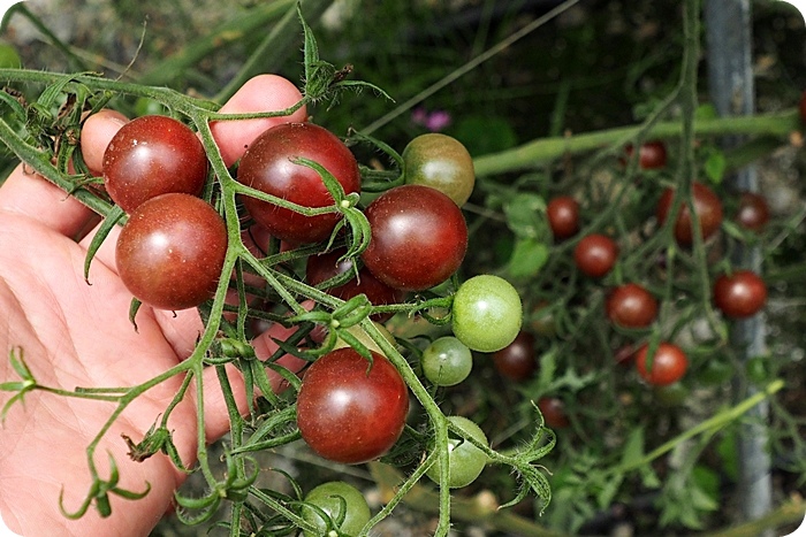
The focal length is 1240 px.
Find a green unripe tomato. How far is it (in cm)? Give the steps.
Location: (486, 313)
Edge pixels: (485, 351), (488, 275)
Size in the image = √((488 - 485)² + (351 - 275)²) = 76 px
Real size ≈ 1.9 cm
Depth = focal length · real size / size in the image = 1240 · 1.9 / 76 = 31.0 cm
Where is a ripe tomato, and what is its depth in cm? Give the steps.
Location: (296, 178)
Edge pixels: (290, 240), (302, 123)
Size in the image = √((302 - 290)² + (240 - 123)²) = 118 px
Real size ≈ 2.9 cm
Depth = focal length · real size / size in the image = 1240 · 2.9 / 118 = 30.5 cm
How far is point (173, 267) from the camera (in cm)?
28.6
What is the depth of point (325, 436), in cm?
28.5
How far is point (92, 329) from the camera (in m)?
0.385
